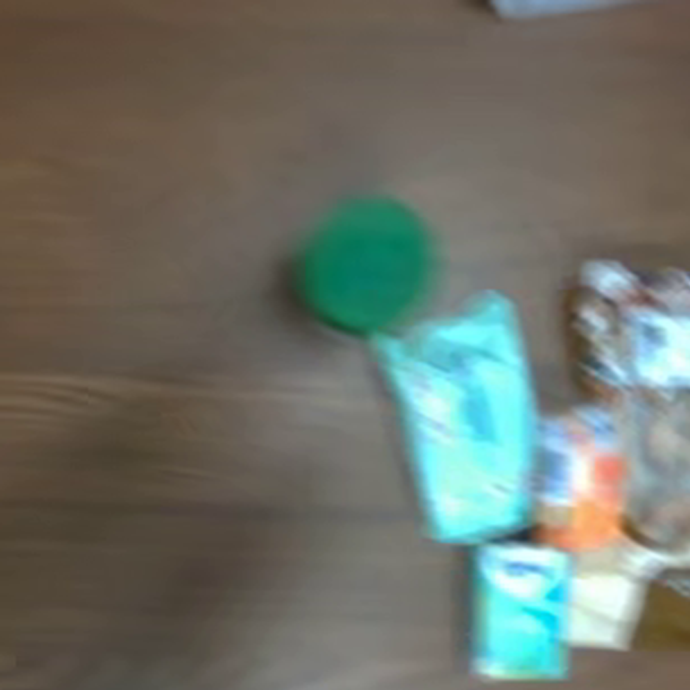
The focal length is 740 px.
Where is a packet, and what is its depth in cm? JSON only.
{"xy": [458, 374], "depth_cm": 40.8}
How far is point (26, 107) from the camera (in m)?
0.42
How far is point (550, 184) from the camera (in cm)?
43.9
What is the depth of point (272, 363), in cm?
43.1
